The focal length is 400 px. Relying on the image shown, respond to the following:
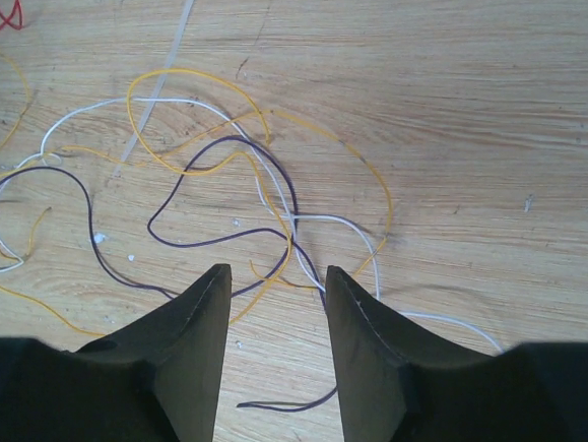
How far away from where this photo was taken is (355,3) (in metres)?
0.242

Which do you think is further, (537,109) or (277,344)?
(277,344)

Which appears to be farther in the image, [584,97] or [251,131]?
[251,131]

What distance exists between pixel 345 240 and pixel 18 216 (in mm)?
280

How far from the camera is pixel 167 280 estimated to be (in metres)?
0.287

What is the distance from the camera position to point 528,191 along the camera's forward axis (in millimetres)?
214

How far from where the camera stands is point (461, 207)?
0.737ft

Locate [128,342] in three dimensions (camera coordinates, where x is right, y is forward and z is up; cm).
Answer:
(-3.1, 7.4, -2.3)

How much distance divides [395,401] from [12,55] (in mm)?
407

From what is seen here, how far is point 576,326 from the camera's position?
207 mm

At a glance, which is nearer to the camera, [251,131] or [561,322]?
[561,322]

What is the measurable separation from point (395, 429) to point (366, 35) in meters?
0.232

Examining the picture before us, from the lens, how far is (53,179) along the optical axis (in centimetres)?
32.0

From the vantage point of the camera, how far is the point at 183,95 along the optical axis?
280 mm

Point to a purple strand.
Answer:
(282, 407)

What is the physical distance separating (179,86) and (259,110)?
0.215 feet

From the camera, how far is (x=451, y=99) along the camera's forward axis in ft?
0.740

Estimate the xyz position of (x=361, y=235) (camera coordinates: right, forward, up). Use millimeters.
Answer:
(40, 243, -9)
